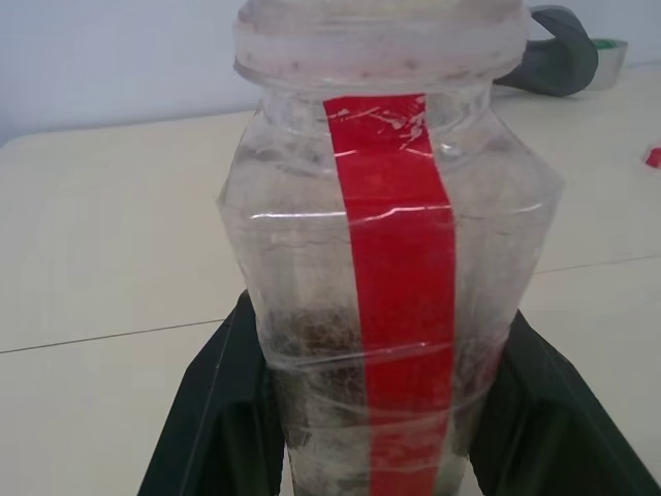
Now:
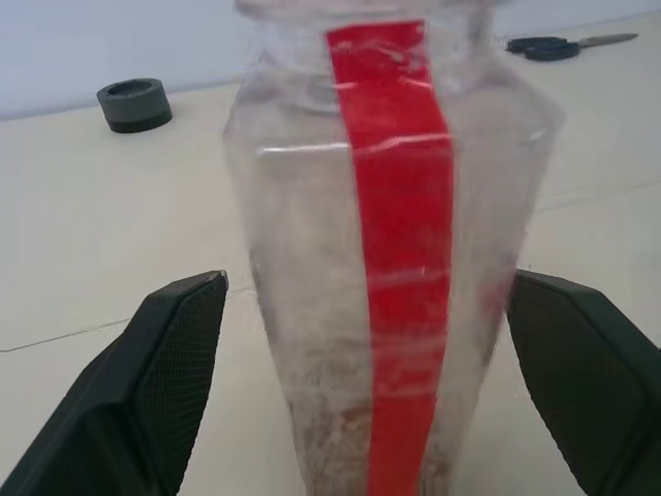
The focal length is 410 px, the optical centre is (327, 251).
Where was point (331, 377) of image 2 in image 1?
moved
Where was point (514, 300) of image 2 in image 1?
on the gripper
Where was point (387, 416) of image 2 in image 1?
moved
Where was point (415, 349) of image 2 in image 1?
moved
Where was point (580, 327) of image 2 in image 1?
on the gripper
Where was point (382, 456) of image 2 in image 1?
out of view
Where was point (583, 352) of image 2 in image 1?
on the gripper
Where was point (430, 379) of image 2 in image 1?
on the gripper
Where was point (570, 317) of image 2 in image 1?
on the gripper
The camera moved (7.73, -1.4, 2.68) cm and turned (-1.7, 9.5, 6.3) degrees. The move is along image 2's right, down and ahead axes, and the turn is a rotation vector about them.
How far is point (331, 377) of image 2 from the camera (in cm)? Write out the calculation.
Match in image 1: it moved, so can't triangulate
Estimated depth ~ 8.0 cm
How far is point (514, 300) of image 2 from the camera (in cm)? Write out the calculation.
Match in image 1: it moves with the camera, so can't triangulate
Estimated depth ~ 9.1 cm
